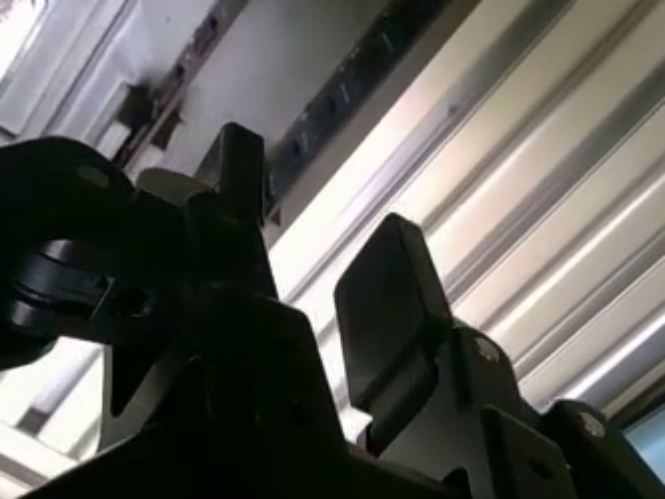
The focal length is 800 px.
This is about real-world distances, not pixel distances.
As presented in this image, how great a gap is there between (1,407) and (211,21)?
0.16m

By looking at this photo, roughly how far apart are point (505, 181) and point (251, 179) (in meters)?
0.12

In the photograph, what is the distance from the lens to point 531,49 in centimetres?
21.5

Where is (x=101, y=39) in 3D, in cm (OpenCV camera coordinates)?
(-5.9, -5.3, 19.7)

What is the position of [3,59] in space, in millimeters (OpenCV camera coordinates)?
(-83, -48, 193)

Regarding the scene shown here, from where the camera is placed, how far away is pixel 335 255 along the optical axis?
24.6 centimetres

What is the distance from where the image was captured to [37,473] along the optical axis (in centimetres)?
29.1

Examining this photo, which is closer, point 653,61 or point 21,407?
point 653,61

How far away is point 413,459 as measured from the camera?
0.361 ft

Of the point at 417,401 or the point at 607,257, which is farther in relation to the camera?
the point at 607,257

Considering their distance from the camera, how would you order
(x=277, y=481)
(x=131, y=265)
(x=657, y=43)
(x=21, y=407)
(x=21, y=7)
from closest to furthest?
(x=277, y=481) < (x=131, y=265) < (x=21, y=7) < (x=657, y=43) < (x=21, y=407)

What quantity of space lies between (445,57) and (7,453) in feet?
0.68

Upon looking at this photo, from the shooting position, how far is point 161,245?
10.4 centimetres

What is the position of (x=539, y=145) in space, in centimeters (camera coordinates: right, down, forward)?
(5.9, -3.0, 23.0)

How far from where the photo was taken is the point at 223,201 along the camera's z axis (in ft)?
0.39

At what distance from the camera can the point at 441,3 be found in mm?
184

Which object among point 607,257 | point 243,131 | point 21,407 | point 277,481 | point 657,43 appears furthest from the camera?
point 21,407

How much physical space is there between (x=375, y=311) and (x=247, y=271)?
1.45 inches

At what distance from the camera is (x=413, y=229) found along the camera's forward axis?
14.7cm

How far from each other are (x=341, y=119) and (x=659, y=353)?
137mm

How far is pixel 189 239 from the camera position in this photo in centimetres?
10.9

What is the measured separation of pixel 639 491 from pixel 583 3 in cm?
14.6

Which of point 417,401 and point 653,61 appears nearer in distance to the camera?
point 417,401
